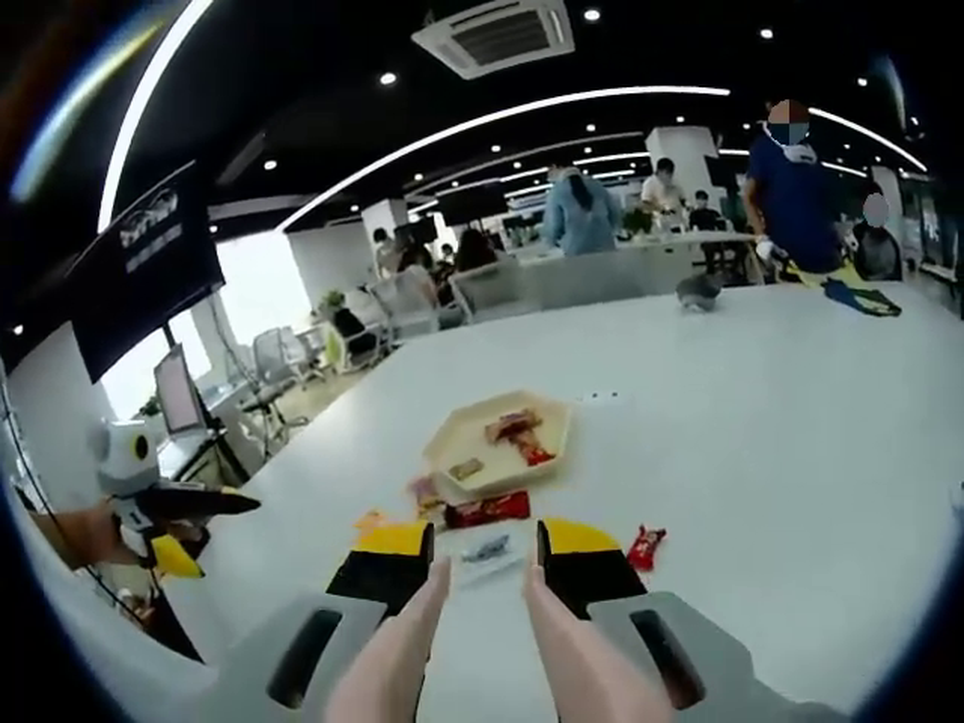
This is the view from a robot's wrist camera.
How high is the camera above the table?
~273 mm
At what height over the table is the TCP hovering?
~173 mm
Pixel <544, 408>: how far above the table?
~21 mm
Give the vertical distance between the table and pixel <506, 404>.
~23 mm
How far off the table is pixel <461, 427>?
~15 mm
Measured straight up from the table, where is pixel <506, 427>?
~24 mm
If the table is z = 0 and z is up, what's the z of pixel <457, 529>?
~0 mm
